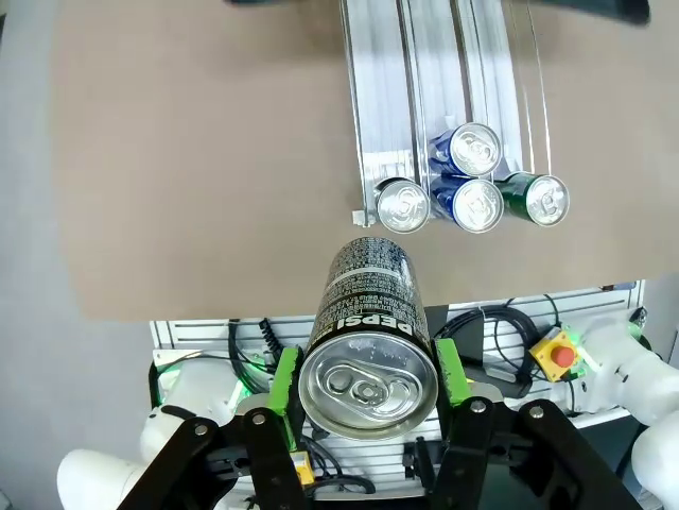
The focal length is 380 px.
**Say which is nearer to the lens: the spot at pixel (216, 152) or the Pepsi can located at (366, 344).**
Pepsi can located at (366, 344)

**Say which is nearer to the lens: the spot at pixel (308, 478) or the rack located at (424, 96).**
rack located at (424, 96)

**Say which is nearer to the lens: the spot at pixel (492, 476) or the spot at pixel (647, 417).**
spot at pixel (647, 417)

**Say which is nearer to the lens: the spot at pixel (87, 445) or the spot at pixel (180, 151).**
spot at pixel (180, 151)

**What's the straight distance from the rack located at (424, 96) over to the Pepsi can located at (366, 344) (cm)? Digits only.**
41.4

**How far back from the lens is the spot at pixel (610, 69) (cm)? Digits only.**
42.7

